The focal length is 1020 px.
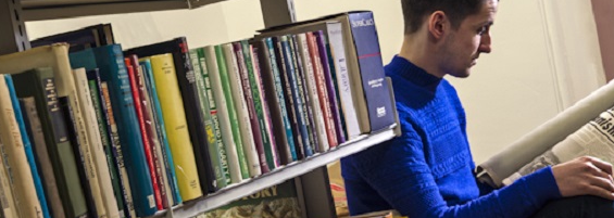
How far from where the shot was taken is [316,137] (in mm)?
1825

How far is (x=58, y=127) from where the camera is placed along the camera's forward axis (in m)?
1.29

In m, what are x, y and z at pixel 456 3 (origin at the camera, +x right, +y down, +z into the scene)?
(0.32, -0.23, 2.20)

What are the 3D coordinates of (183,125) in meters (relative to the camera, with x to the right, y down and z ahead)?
(-0.19, 0.02, 1.54)

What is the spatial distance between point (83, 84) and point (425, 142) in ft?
3.18

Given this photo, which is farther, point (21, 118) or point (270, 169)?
point (270, 169)

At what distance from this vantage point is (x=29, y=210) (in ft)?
4.05

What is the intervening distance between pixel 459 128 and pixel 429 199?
32 centimetres

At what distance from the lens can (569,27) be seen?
14.7 ft

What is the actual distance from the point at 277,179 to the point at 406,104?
0.52 m

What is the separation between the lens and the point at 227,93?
5.39 ft

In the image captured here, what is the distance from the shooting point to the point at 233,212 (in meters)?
2.23

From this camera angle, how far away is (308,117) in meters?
1.81

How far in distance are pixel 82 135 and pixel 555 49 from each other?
11.1 ft

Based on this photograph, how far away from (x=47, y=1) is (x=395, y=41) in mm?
2987

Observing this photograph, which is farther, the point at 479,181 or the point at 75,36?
the point at 479,181

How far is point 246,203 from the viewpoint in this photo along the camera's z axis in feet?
7.17

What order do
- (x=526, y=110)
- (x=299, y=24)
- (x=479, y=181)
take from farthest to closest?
(x=526, y=110) → (x=479, y=181) → (x=299, y=24)

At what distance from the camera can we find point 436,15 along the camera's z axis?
7.21ft

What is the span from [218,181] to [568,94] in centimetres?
315

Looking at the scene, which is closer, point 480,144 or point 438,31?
point 438,31

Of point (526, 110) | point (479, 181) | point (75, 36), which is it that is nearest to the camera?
point (75, 36)

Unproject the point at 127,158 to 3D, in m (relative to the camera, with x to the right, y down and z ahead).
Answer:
(-0.25, 0.07, 1.41)
